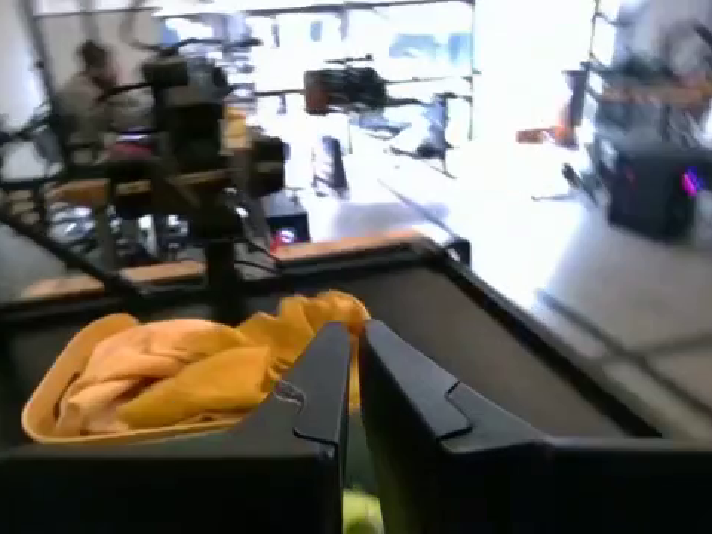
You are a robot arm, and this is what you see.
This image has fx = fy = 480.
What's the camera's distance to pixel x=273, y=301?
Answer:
around 796 millimeters
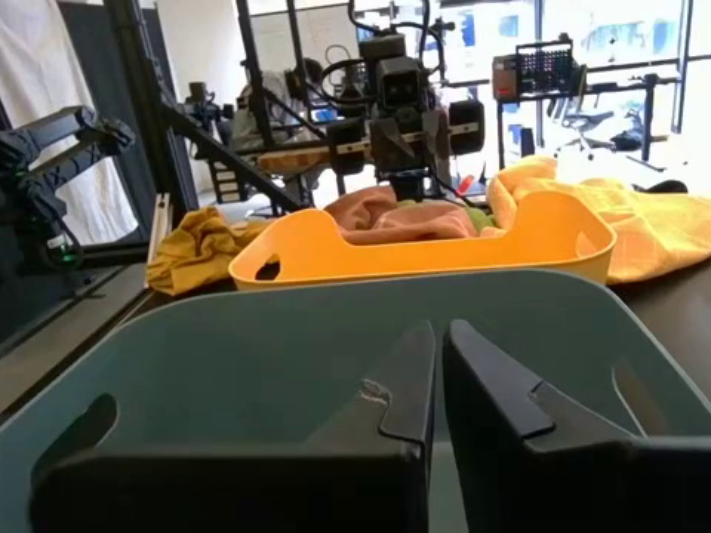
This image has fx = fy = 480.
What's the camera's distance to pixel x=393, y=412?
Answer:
around 65 millimeters
